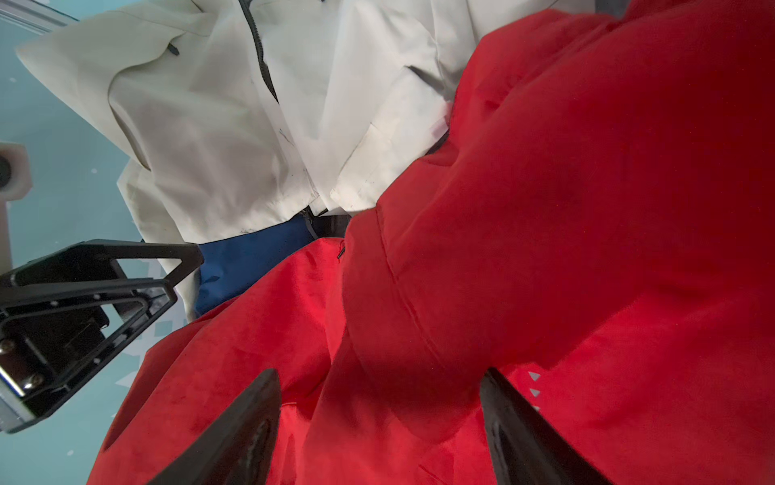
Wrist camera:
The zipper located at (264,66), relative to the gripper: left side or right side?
Left.
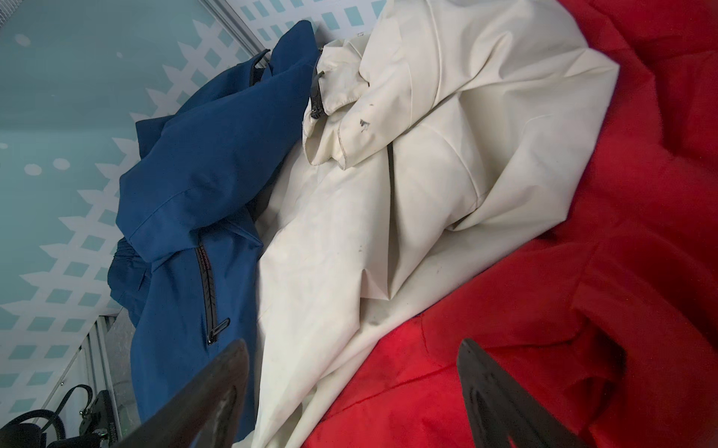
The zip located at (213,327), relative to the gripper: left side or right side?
Left.
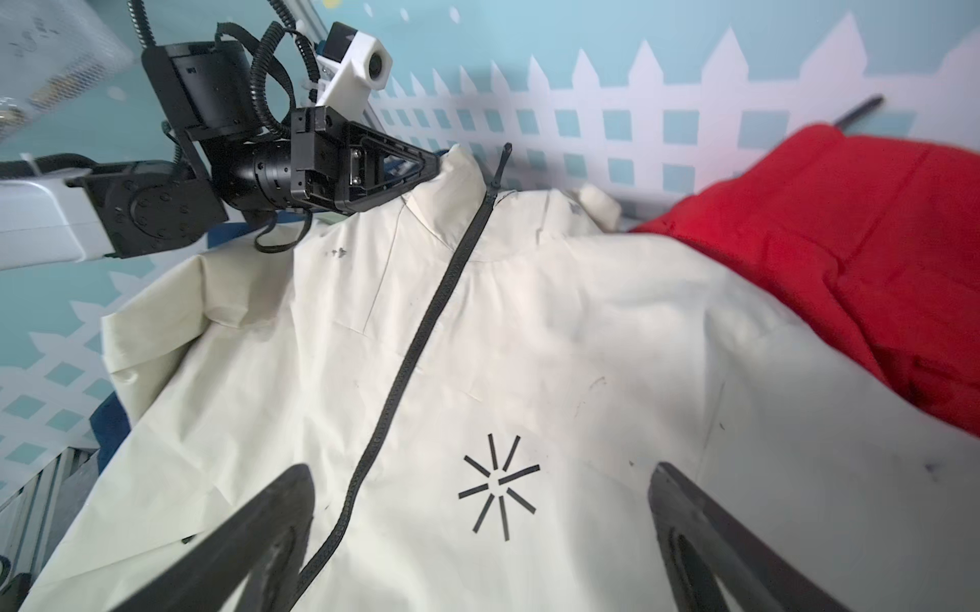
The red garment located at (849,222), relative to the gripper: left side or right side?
Right.
